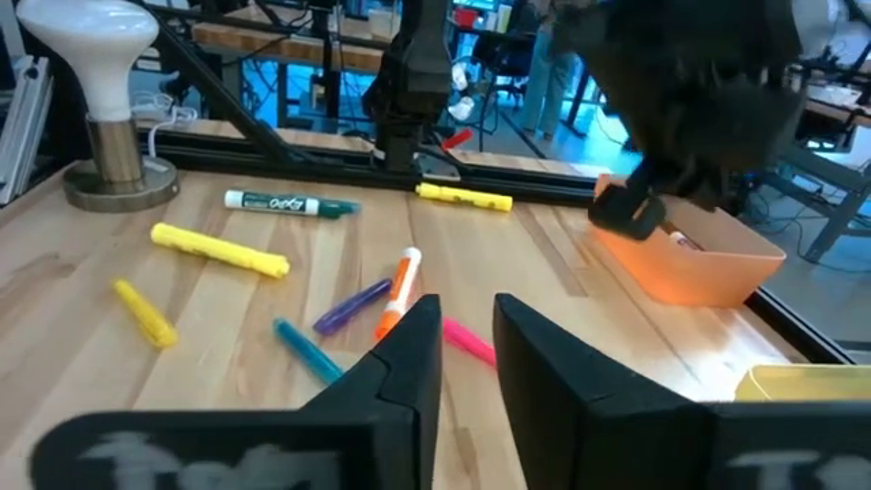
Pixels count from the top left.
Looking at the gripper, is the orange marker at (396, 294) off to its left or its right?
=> left
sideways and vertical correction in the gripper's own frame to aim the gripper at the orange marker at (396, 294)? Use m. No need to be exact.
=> 0.04 m left; 0.11 m down
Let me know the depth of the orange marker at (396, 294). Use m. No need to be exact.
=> 0.36 m
